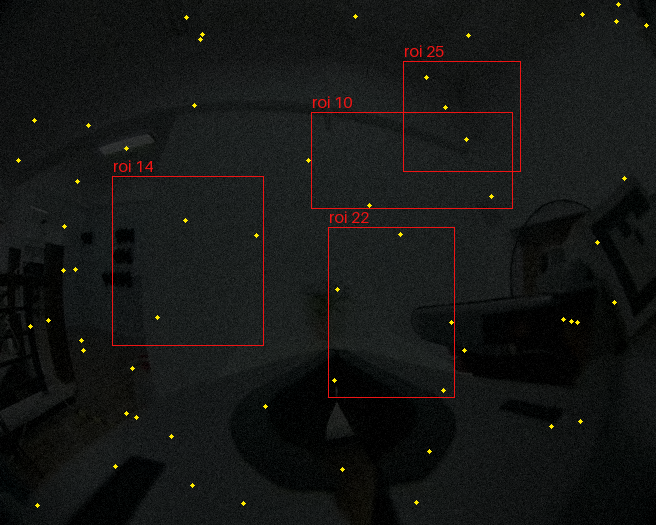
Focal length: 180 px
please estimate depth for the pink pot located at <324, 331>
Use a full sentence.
The pink pot located at <324, 331> has a depth from the camera of 35 inches.
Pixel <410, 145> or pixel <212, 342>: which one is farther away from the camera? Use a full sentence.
Between pixel <212, 342> and pixel <410, 145>, the one that lies farther from the camera is pixel <410, 145>.
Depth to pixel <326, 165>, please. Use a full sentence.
From the viewpoint of this photo, pixel <326, 165> is 39 inches away.
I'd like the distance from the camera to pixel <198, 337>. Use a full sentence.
The camera's distance to pixel <198, 337> comes out to 32 inches.
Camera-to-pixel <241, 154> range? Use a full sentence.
The camera's distance to pixel <241, 154> comes out to 36 inches.
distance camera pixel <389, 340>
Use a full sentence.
The depth of pixel <389, 340> is 34 inches.
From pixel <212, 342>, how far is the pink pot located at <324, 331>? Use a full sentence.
The vector from pixel <212, 342> to the pink pot located at <324, 331> has a length of 23 inches.
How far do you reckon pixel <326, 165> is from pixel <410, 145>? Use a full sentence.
The direct distance between pixel <326, 165> and pixel <410, 145> works out to 28 inches.
